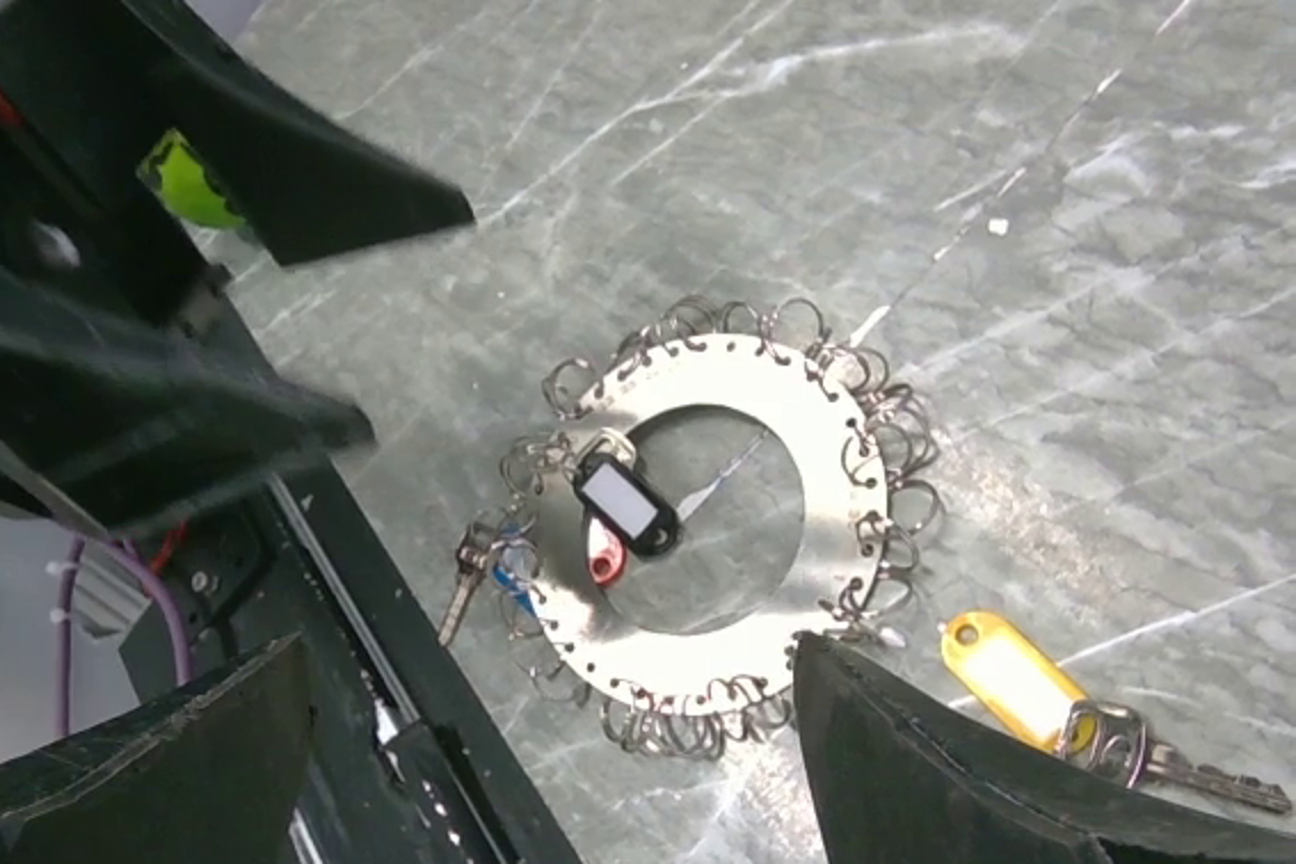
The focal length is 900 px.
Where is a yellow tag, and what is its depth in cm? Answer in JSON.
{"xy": [1013, 680], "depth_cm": 26.1}
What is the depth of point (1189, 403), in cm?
25.7
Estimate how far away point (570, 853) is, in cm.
32.6
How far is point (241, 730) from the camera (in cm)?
11.9
